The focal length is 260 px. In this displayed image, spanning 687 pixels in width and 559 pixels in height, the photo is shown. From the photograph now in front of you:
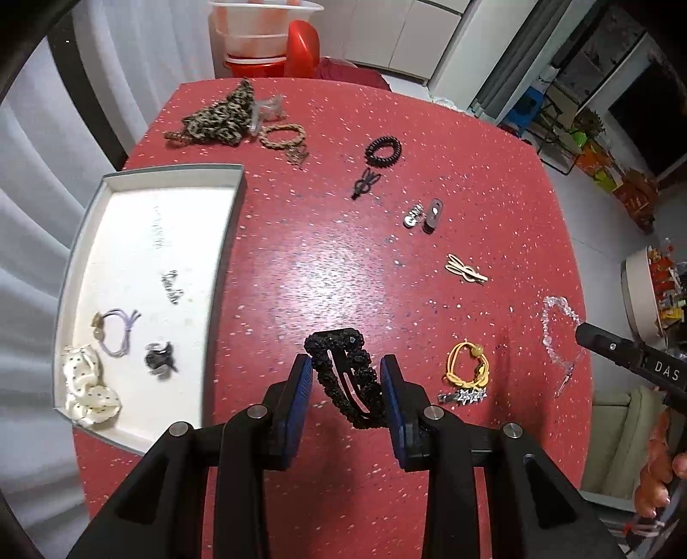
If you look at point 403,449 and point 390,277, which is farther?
point 390,277

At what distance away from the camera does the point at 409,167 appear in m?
0.322

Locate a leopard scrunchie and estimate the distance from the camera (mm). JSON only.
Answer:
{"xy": [219, 117], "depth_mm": 255}

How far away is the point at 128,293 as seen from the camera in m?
0.212

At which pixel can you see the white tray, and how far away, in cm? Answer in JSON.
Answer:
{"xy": [223, 257], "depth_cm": 22.1}

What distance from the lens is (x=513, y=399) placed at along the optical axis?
26.1 cm

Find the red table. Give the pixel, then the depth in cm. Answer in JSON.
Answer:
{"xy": [308, 266], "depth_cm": 25.9}

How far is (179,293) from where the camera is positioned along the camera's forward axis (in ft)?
0.735

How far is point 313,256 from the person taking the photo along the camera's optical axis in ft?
0.863

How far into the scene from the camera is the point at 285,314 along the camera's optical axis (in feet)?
0.797

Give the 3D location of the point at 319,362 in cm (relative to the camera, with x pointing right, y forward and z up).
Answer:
(-1.3, 12.7, -3.3)

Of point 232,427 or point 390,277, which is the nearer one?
point 232,427

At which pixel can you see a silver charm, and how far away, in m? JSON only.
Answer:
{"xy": [411, 220], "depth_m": 0.290}

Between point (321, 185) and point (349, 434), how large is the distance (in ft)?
0.864

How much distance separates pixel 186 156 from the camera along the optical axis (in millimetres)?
271

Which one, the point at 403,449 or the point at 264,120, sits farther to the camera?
the point at 264,120

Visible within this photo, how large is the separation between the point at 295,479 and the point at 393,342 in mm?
165

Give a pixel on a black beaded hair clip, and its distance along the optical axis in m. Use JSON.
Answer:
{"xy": [344, 374], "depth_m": 0.124}

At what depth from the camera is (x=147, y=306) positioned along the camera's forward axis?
213 mm

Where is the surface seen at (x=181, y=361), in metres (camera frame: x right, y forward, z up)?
(-0.153, 0.209, -0.062)

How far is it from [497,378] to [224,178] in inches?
15.08

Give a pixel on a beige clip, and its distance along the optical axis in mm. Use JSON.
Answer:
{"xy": [465, 268], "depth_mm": 289}

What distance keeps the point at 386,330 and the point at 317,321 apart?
67mm
